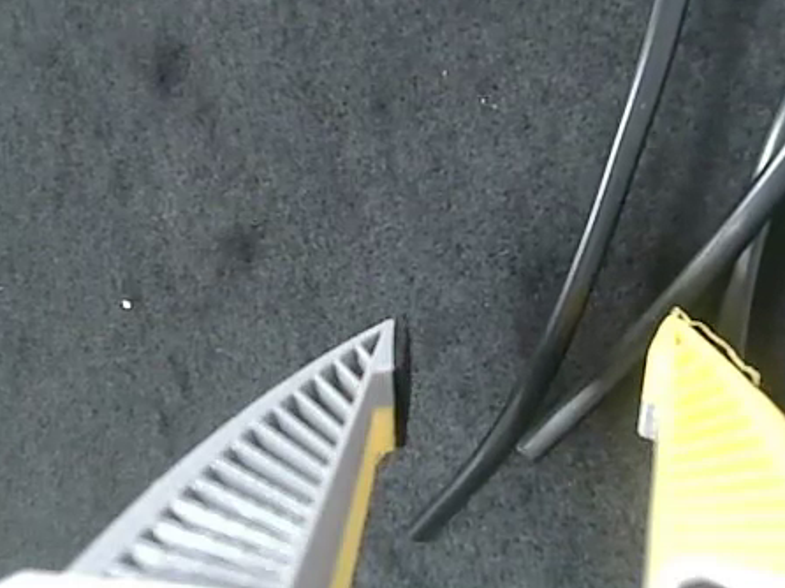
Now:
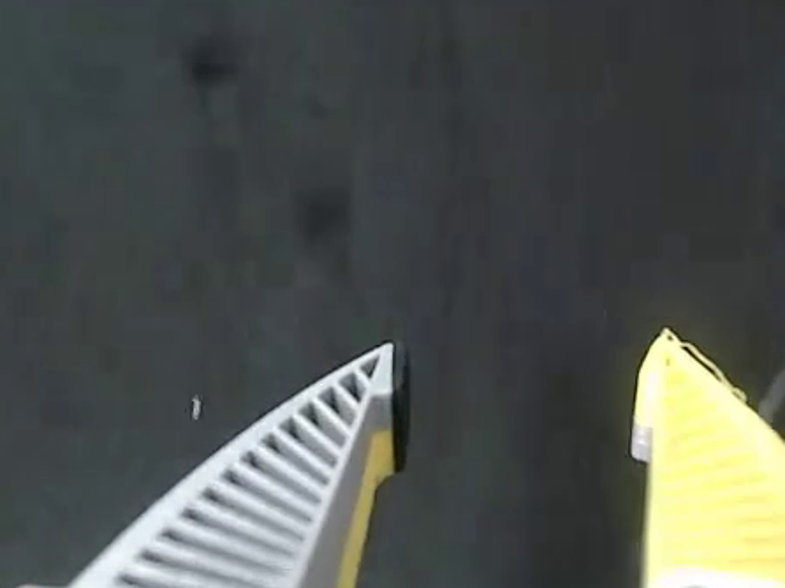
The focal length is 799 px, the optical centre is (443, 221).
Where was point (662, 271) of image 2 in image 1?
[520, 4]
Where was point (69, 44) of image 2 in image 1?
out of view
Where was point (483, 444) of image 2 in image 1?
[404, 247]
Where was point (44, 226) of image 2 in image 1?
out of view
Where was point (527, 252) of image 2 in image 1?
[383, 41]
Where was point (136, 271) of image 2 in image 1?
[37, 214]
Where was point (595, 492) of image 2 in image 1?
[521, 249]
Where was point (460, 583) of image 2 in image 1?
[425, 380]
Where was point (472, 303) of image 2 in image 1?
[349, 115]
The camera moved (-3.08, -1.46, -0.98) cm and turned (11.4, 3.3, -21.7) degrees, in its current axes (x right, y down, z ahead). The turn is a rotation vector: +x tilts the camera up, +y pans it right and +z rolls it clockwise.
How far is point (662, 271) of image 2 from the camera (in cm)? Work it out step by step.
Match in image 1: (520, 4)
Lens distortion: small
With the camera's turn undone = (520, 4) rotated by (-11.4, -3.3, 21.7) degrees = (516, 199)
Disparity in x = 516 - 662 = -146 px
Pixels from centre = 516 - 443 = 73 px
Depth = (focal length × move right - pixels from centre × move ahead) / disparity = (799 × (-3.08) - 73 × (-0.98)) / (-146) = (-2460.92 - (-71.54)) / (-146) = -2389.38 / (-146) = 16.4 cm
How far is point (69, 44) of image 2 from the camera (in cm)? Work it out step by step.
Match in image 1: out of view, so can't triangulate
Depth ≈ 22.2 cm
